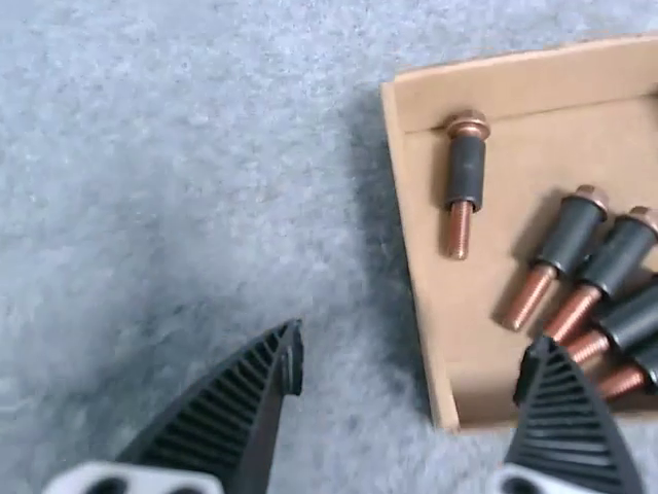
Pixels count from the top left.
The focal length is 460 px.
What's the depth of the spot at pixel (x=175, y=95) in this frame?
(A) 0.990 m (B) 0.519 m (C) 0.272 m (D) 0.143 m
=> C
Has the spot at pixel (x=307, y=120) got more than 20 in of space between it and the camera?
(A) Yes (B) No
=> B
